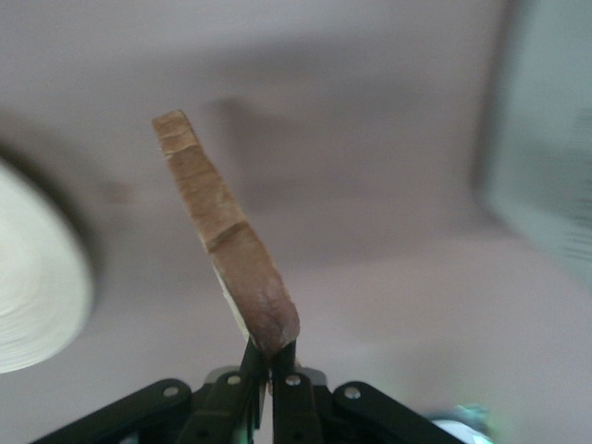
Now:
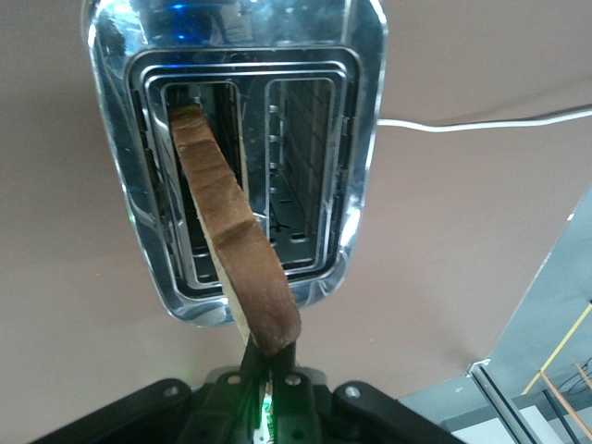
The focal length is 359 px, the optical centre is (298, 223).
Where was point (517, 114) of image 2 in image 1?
out of view
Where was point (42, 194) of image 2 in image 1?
[363, 190]
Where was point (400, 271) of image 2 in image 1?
out of view
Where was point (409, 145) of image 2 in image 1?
out of view
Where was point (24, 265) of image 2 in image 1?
[319, 264]
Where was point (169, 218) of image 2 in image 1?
out of view
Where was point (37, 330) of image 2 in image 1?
[302, 334]
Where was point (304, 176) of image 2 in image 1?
out of view
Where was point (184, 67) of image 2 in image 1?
out of view
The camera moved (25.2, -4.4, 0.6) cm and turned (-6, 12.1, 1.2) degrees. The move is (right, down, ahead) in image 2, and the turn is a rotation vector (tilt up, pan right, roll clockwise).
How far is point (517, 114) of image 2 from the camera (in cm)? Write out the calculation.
In image 1: out of view, so can't triangulate
Depth ≈ 46.5 cm
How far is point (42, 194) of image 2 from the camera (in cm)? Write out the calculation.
In image 1: (363, 190)
Lens distortion: small
With the camera's turn undone = (363, 190) rotated by (6, -12.1, -1.2) degrees = (286, 152)
Parallax in x = 286 - 42 = 244 px
Pixels from centre = 286 - 298 = -12 px
Depth = (focal length × move right - pixels from centre × move ahead) / parallax = (359 × 25.2 - (-12) × 0.6) / 244 = (9046.8 - (-7.2)) / 244 = 9054 / 244 = 37.1 cm
